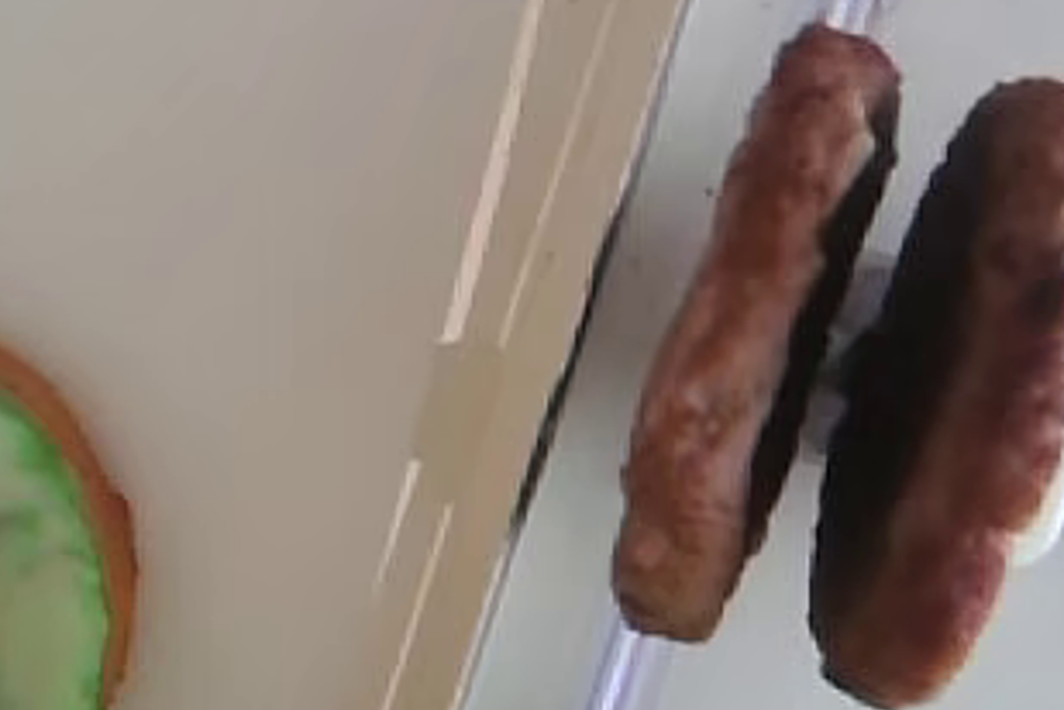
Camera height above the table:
30.1 cm
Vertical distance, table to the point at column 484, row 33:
0.0 cm
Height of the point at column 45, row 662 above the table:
2.8 cm
